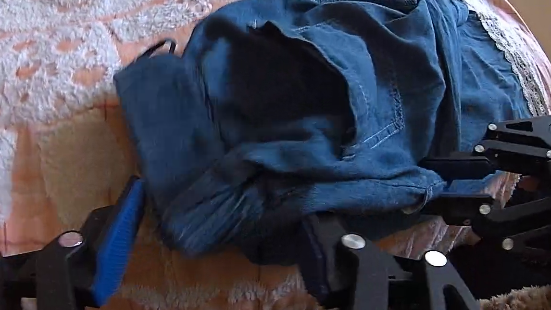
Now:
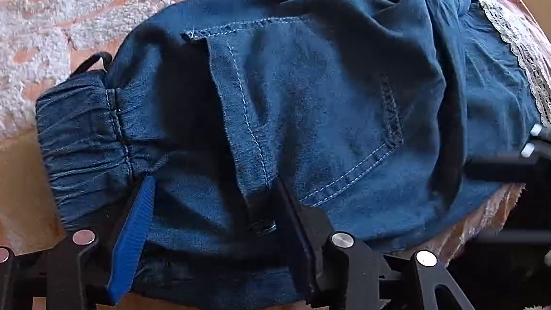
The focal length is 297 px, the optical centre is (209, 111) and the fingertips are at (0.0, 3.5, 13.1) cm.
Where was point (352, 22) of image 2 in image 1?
[368, 29]
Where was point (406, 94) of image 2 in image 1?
[410, 93]
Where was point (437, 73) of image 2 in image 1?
[438, 76]
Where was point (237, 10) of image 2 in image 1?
[279, 13]
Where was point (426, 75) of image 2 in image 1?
[429, 77]
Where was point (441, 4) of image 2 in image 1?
[442, 15]
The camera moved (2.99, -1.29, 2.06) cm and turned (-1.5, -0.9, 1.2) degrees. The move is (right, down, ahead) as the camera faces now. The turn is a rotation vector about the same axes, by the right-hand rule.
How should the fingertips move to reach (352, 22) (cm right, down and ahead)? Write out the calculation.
Match in image 1: (368, 29)
Lens distortion: too large to triangulate
Depth ≈ 16.7 cm
Right of the camera ≈ 9.1 cm
Down from the camera ≈ -5.7 cm
From the fingertips = (right, down, depth) − fingertips = (9.1, -5.7, 16.7) − (0.0, 3.5, 13.1) = (9.1, -9.2, 3.6) cm
Between the fingers? no
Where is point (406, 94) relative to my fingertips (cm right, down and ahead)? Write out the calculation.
Match in image 1: (410, 93)
Lens distortion: too large to triangulate
Depth ≈ 15.7 cm
Right of the camera ≈ 12.3 cm
Down from the camera ≈ -1.1 cm
From the fingertips = (right, down, depth) − fingertips = (12.3, -1.1, 15.7) − (0.0, 3.5, 13.1) = (12.3, -4.6, 2.6) cm
Between the fingers? no
